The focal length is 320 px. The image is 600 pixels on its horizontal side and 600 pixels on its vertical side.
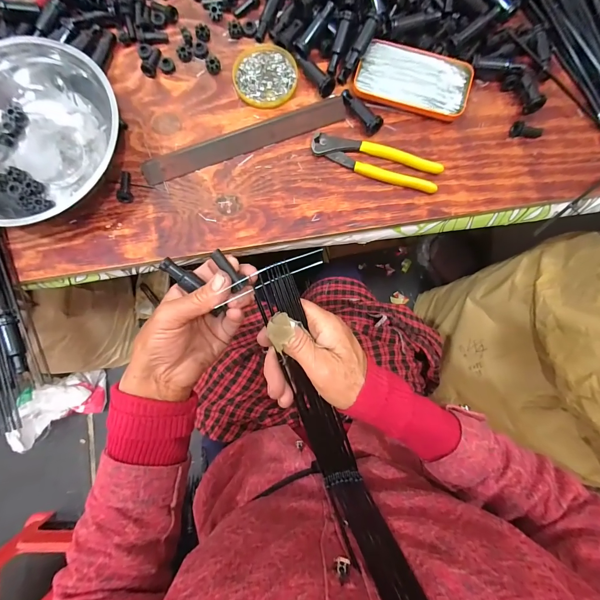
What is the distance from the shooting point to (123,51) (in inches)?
17.25

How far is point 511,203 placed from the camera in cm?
41.3

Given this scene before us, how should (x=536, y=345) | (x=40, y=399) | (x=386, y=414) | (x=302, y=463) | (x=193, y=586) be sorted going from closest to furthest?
(x=193, y=586)
(x=386, y=414)
(x=302, y=463)
(x=536, y=345)
(x=40, y=399)

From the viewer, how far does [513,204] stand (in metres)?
0.41

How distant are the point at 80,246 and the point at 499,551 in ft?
1.64

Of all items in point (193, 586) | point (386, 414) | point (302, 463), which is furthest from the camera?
point (302, 463)

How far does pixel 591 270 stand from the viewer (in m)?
0.52

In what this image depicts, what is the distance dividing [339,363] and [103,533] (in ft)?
0.81

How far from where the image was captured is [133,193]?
0.41m

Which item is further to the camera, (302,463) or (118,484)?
(302,463)

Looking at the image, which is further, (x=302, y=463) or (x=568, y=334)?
(x=568, y=334)

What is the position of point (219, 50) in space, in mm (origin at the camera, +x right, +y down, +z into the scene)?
(-110, -338, 434)

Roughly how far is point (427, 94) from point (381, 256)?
77.5 centimetres

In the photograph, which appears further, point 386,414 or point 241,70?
point 241,70

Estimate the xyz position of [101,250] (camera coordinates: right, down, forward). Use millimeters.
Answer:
(-248, -62, 399)

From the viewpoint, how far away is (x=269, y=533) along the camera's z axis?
0.25 meters

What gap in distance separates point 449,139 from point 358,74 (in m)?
0.15

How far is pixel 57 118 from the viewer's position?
16.49 inches

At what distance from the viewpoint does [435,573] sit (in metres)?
0.19

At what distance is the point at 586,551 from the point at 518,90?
50.2cm

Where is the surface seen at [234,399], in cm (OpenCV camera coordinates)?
(-10.2, 15.5, 49.9)

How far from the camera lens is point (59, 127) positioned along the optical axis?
41.9cm

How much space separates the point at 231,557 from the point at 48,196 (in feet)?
1.49
